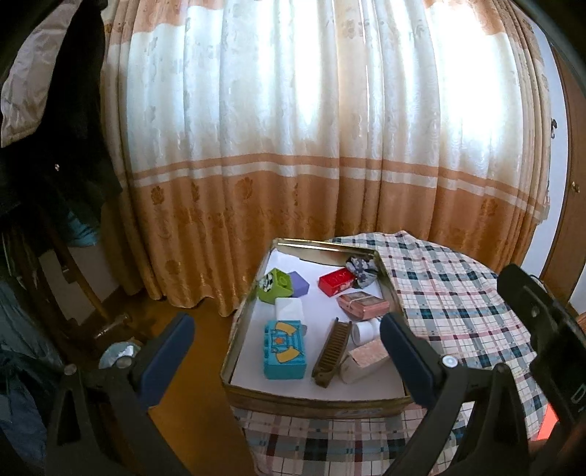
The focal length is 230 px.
Question: Looking at this photo, what's the depth of the spot at 334,420? Answer in a sentence.
Answer: Seen from the camera, the spot at 334,420 lies at a depth of 0.176 meters.

Question: I need to know which is nearer the camera, the spot at 469,223 or the spot at 388,401. Answer in a sentence.
Answer: In this photo, of the spot at 469,223 and the spot at 388,401, the one closer to the camera is the spot at 388,401.

Question: If I'm looking through this camera, how far away is the spot at 308,437? Answer in a sentence.
Answer: The spot at 308,437 appears at a camera distance of 0.159 meters.

Question: Tell me the distance between the camera and the spot at 175,224. Answer in a sentence.
Answer: The range from the camera to the spot at 175,224 is 0.877 meters.

